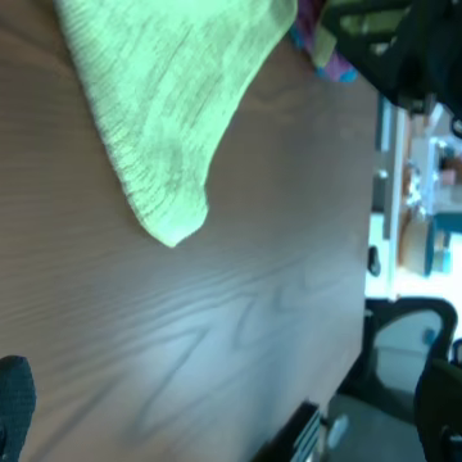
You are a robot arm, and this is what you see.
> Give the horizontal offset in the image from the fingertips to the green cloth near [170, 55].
left 0.033 m
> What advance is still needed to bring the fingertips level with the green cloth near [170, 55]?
approximately 0.229 m
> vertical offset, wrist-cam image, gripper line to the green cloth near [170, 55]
up 0.056 m
